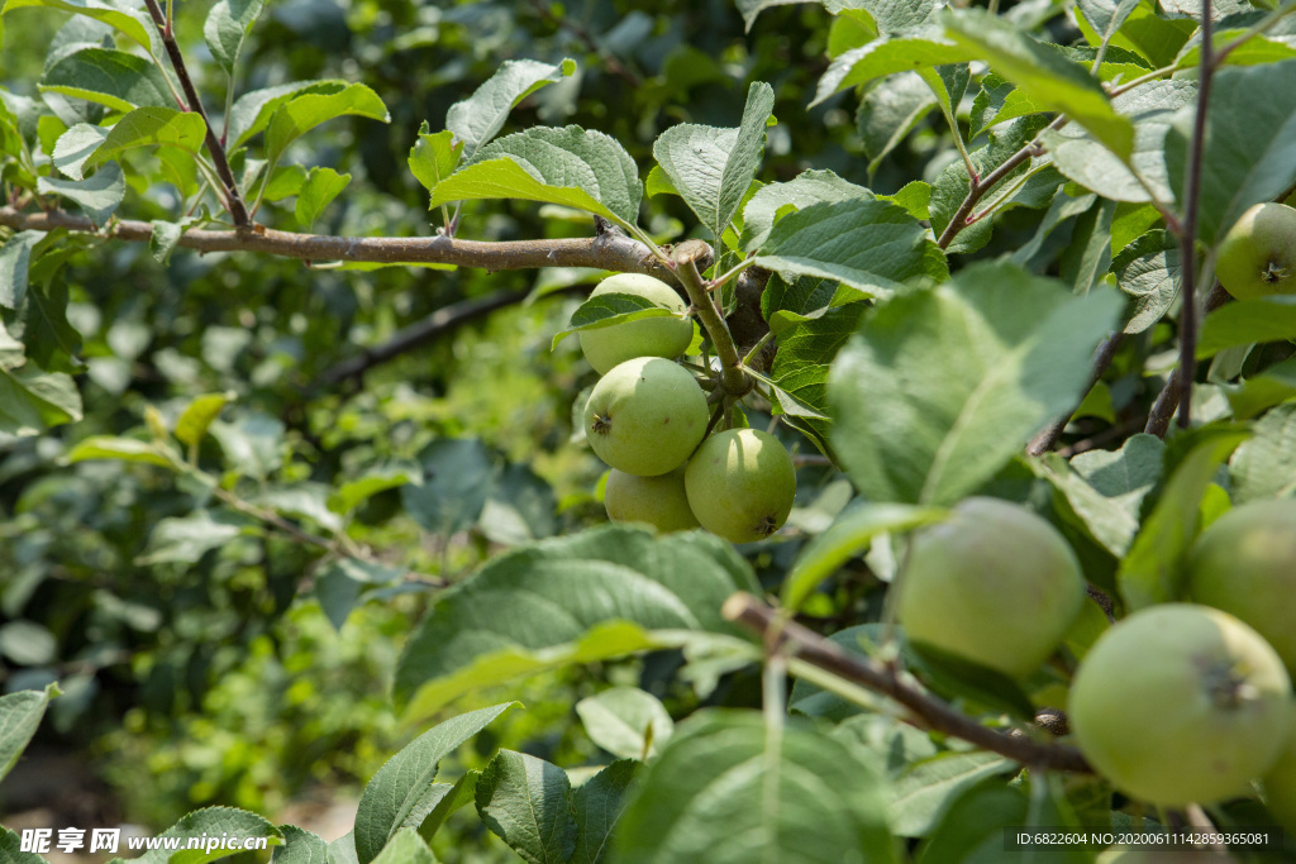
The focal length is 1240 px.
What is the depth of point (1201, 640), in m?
0.265
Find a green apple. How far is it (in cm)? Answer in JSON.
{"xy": [990, 587], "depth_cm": 28.4}
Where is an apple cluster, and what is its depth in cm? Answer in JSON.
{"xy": [676, 432], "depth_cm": 46.2}
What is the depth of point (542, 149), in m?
0.473
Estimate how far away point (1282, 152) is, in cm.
33.3
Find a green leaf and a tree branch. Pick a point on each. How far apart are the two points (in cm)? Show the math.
Green leaf: at (570, 609), depth ≈ 29.5 cm
Tree branch: at (896, 687), depth ≈ 28.2 cm
Difference in the image plane ≈ 7.7 cm
Depth difference = 29.5 - 28.2 = 1.3 cm
Distance = sqrt(difference in the image plane^2 + depth difference^2) = sqrt(7.7^2 + 1.3^2) = 7.8 cm
